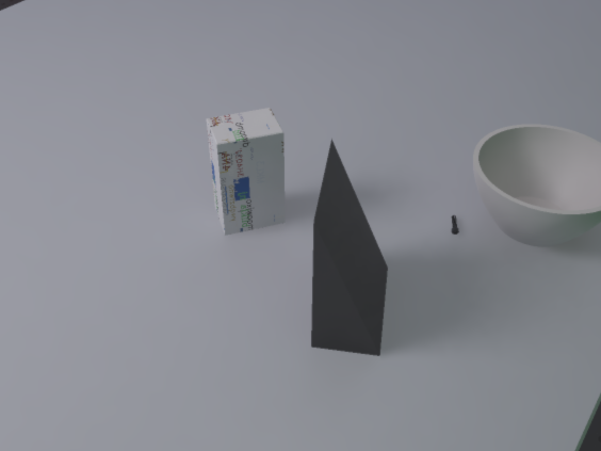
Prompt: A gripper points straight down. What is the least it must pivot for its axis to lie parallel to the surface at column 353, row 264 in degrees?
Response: 22

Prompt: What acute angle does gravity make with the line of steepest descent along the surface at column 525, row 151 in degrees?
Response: 22

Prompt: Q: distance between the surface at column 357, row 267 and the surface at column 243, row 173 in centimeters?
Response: 12.7

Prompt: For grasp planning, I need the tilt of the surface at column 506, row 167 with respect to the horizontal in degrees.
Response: 62

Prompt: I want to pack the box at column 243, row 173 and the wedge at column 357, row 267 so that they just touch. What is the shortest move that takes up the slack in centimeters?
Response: 5.7

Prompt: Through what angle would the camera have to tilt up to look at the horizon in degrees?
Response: 42

